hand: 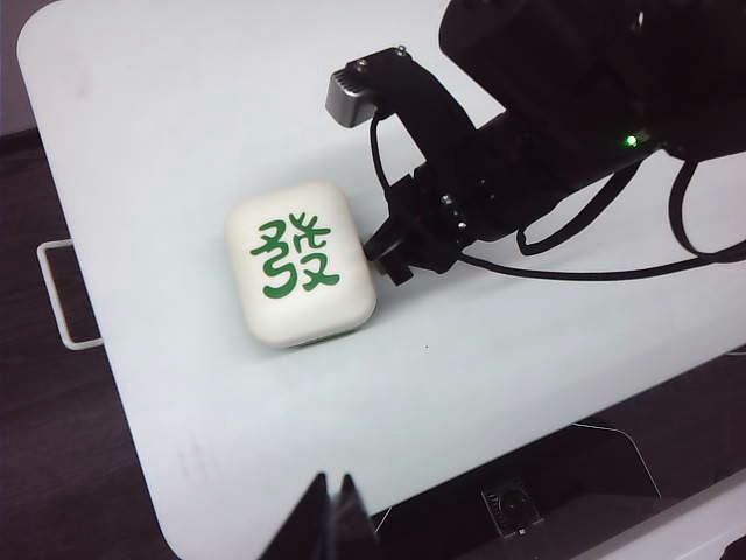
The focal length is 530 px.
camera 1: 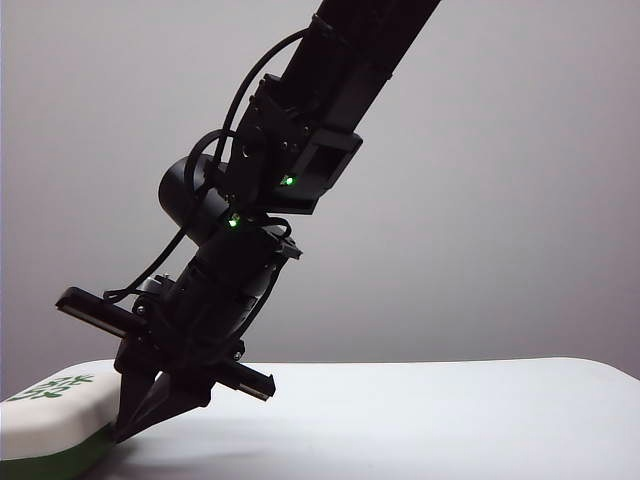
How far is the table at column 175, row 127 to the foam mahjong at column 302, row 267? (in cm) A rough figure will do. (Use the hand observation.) Looks like 18 cm.
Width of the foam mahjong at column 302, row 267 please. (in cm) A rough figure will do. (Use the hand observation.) It's about 8 cm across.
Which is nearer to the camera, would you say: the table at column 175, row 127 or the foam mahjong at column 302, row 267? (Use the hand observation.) The foam mahjong is closer to the camera.
